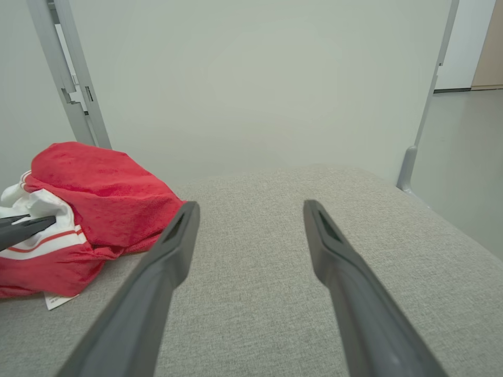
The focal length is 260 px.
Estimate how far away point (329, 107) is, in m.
0.75
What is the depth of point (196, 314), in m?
0.22
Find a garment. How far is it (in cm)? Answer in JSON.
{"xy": [100, 193], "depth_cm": 25.7}
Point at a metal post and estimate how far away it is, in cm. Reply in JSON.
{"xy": [68, 78], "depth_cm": 60.2}
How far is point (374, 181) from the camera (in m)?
0.43
